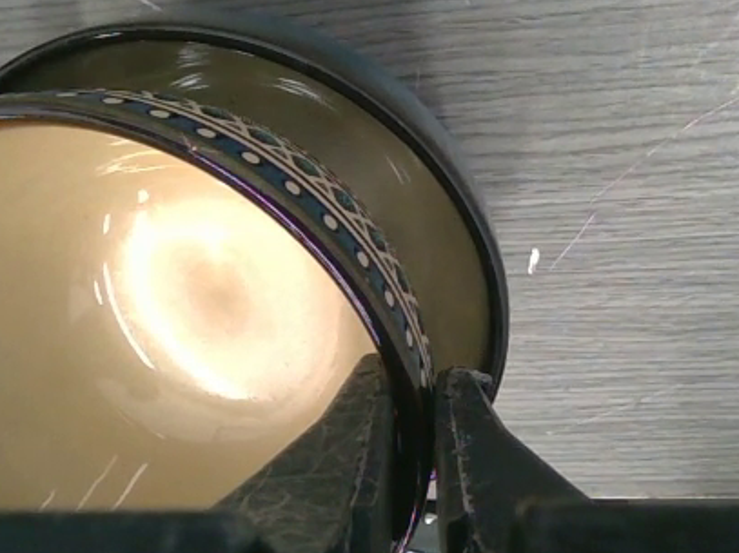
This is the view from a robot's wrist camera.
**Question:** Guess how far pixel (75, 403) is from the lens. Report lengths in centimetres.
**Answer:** 17.3 centimetres.

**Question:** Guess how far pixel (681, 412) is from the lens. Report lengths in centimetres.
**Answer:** 24.1 centimetres.

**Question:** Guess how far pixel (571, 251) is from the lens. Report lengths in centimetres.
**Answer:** 21.8 centimetres.

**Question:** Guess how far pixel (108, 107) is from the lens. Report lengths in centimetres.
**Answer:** 11.9 centimetres.

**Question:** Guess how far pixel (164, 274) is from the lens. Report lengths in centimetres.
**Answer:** 17.2 centimetres.

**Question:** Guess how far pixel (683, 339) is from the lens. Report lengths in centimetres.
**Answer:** 22.7 centimetres.

